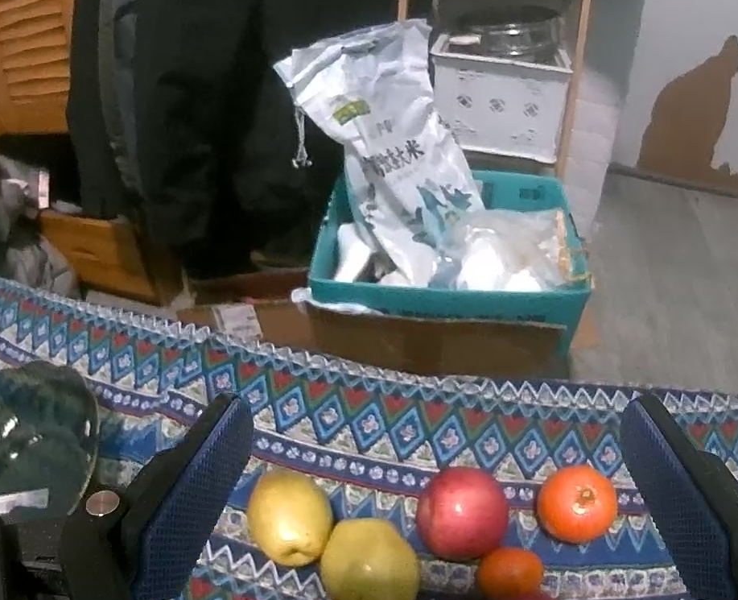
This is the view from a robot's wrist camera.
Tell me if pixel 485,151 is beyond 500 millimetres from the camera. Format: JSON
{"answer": true}
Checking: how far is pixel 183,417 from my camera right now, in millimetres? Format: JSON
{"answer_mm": 419}
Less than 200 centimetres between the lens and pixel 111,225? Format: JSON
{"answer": true}
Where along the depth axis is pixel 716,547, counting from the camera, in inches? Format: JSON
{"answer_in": 2.4}
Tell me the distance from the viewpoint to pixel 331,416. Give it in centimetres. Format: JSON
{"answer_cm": 43.9}
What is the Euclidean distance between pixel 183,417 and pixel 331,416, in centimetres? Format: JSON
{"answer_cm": 13.6}
